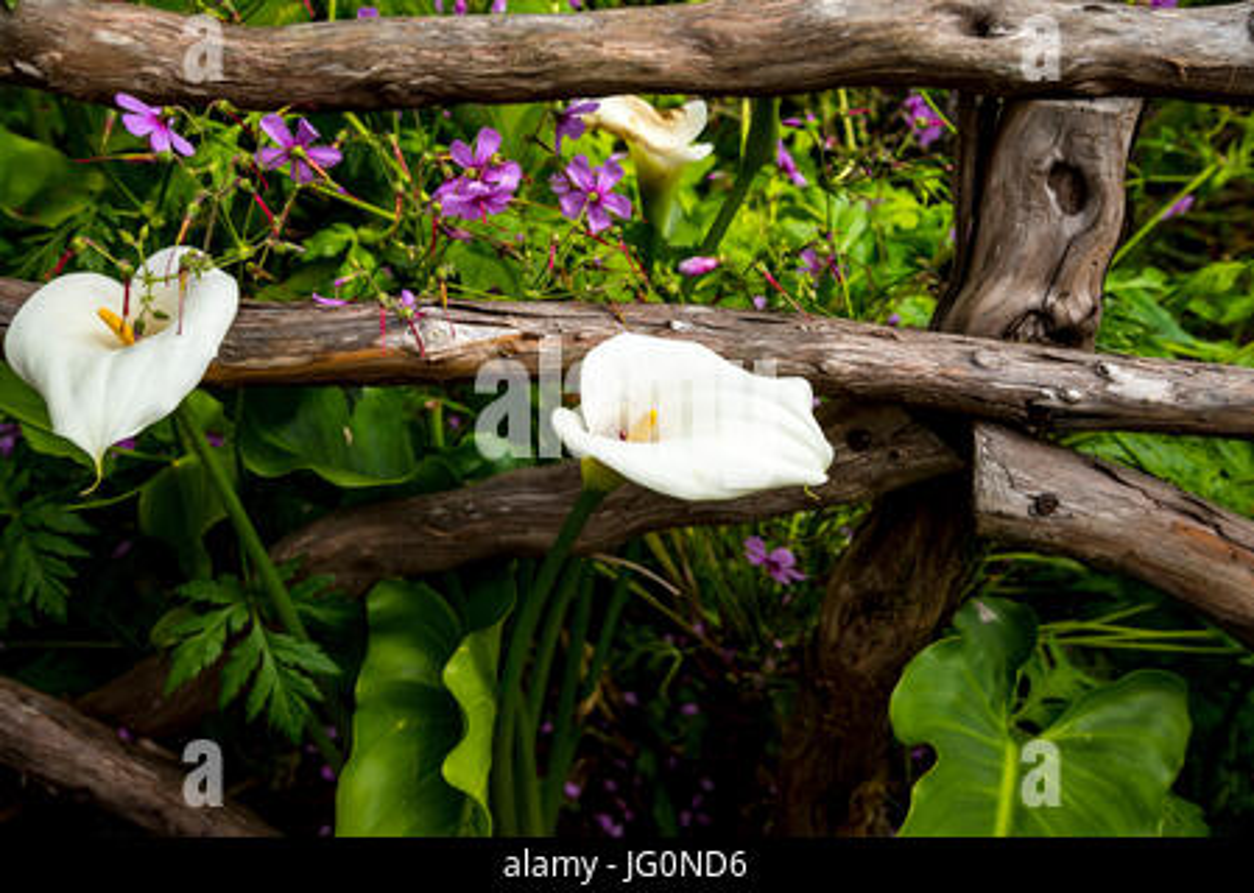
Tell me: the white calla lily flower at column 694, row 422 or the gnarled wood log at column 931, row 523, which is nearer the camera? the white calla lily flower
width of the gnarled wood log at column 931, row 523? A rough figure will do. ~105 millimeters
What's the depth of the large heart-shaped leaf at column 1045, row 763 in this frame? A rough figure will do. ~848 millimeters
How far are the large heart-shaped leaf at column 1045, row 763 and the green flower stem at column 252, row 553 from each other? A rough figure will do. ~442 millimeters
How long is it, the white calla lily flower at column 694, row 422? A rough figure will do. ~133 millimeters
